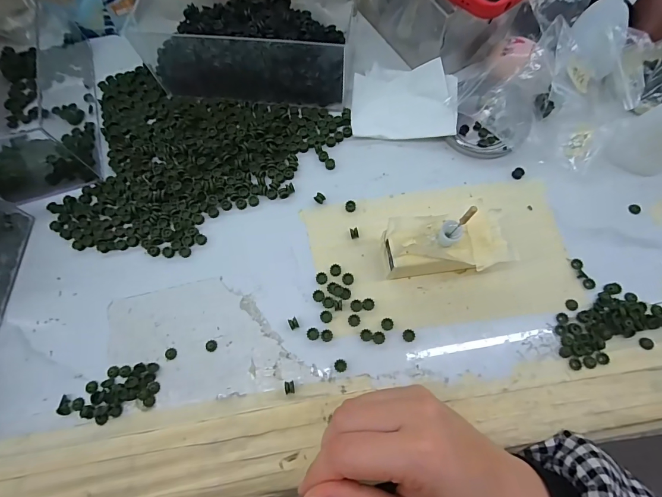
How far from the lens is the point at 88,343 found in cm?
26.2

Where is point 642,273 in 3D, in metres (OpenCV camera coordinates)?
(0.234, 0.019, 0.264)

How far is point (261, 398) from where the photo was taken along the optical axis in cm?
24.5

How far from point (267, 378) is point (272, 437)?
0.037 meters

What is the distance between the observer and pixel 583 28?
0.313m

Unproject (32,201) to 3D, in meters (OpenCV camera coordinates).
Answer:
(-0.251, -0.040, 0.294)

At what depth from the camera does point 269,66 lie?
29.3 cm

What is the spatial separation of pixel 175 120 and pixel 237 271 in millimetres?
155

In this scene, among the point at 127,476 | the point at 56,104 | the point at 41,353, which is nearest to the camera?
the point at 127,476

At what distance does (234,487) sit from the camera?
0.730 ft

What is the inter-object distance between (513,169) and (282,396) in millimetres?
257

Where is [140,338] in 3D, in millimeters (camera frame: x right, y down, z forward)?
(-142, 67, 261)

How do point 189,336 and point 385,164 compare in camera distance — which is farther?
point 385,164

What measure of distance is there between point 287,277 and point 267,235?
4.0 cm

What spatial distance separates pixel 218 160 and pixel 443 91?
0.204 m

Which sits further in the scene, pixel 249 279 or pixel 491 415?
pixel 249 279

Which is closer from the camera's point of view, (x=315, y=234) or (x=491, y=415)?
(x=491, y=415)

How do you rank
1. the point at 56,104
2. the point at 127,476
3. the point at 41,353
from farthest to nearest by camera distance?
the point at 56,104, the point at 41,353, the point at 127,476

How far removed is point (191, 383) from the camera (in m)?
0.250

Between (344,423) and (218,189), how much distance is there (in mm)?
204

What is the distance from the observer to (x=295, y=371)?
9.86 inches

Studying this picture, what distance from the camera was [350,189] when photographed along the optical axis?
29.9cm

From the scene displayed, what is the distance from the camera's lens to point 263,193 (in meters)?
0.296
